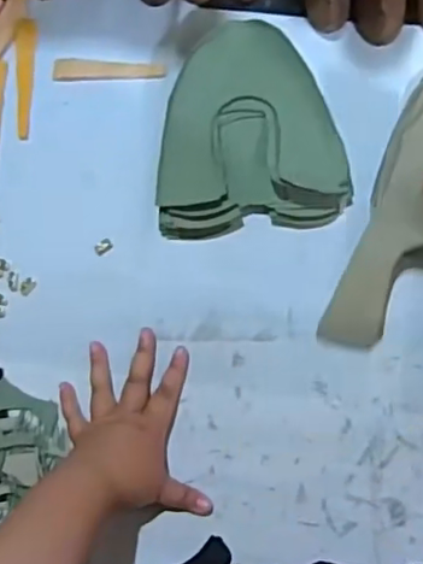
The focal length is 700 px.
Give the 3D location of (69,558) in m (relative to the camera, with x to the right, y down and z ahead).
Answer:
(-0.100, 0.195, 0.474)

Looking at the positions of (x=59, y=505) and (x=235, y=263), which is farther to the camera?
(x=235, y=263)

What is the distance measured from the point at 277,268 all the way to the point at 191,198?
101 mm

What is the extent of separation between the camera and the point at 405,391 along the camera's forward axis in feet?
2.007

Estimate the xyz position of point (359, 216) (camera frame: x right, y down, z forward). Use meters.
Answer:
(0.134, -0.058, 0.643)

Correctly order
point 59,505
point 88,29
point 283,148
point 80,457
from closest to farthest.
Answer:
point 59,505, point 80,457, point 283,148, point 88,29

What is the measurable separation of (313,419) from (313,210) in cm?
18.9

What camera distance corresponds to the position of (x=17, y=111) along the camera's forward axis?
0.722 m

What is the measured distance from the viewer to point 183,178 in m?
0.654

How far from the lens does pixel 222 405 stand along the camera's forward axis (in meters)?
0.634

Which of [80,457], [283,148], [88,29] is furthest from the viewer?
[88,29]

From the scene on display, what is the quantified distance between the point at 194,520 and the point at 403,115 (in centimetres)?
41.4

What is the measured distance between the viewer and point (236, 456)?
24.57 inches

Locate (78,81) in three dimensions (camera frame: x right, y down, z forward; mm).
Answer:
(-130, -194, 719)

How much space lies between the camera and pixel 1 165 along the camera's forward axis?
28.18 inches

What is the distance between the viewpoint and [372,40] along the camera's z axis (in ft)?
2.185

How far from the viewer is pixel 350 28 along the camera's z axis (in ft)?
2.260

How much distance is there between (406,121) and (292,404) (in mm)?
276

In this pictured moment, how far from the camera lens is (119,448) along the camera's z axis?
59.3cm

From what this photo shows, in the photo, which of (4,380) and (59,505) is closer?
(59,505)

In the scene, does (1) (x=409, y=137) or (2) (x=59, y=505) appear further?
(1) (x=409, y=137)

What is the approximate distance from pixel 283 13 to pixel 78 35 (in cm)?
20.3

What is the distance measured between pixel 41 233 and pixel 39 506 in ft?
0.937
